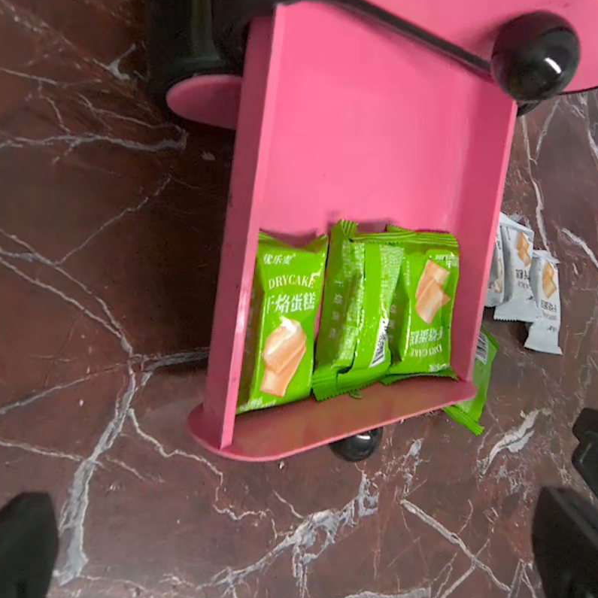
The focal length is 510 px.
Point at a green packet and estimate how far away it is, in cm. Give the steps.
Location: (287, 287)
Opposite edges: (273, 406), (291, 247)
Span in the image = sqrt((291 - 273)**2 + (406 - 247)**2) = 160 px
Physical span ~ 6.5 cm
Depth = focal length * physical span / span in the image = 510 * 6.5 / 160 = 20.7 cm
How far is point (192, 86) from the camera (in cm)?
22.0
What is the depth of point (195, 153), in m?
0.268
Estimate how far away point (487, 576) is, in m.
0.369
